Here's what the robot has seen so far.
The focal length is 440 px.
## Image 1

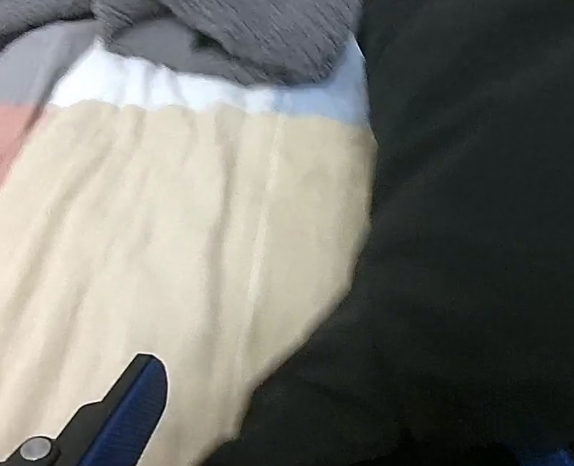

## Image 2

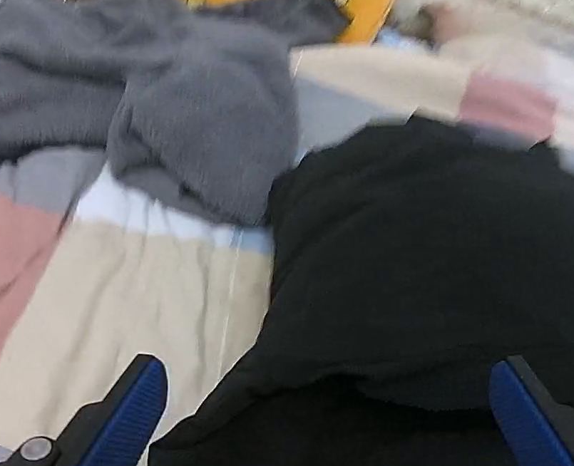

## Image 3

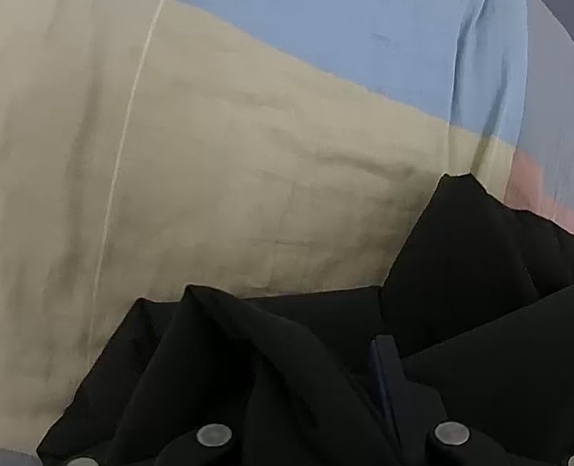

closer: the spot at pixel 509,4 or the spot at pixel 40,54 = spot at pixel 40,54
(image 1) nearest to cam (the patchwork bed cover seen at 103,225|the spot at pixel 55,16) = patchwork bed cover seen at 103,225
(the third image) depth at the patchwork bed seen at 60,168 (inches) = 6.7
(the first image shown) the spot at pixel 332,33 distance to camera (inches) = 9.4
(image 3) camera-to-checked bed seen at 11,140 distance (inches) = 6.3
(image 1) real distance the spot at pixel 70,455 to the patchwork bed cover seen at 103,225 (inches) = 5.6
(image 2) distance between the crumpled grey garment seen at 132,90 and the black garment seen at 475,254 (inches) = 15.0
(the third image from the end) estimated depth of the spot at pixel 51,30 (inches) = 11.6
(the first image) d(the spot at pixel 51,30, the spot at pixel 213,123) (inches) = 7.9
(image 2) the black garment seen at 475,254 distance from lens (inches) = 8.8
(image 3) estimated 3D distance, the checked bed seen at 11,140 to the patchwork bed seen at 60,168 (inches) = 1.1
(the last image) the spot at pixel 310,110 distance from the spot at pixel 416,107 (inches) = 2.7
